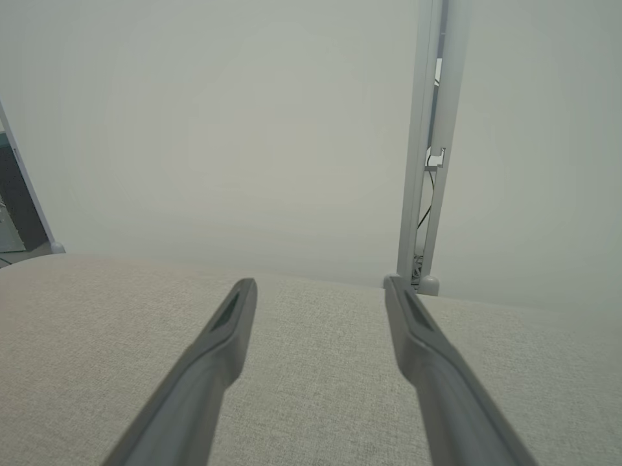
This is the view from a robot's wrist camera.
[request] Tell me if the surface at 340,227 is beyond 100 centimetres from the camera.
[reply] no
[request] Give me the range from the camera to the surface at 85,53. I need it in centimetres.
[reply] Roughly 68.6 centimetres.
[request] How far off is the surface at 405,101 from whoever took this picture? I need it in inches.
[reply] 22.2 inches or so.
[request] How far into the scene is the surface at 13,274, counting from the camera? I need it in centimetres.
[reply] 48.8 centimetres or so.
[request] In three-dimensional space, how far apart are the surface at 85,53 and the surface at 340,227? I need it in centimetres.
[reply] That's roughly 64.4 centimetres.
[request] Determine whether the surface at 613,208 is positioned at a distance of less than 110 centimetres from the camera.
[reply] yes
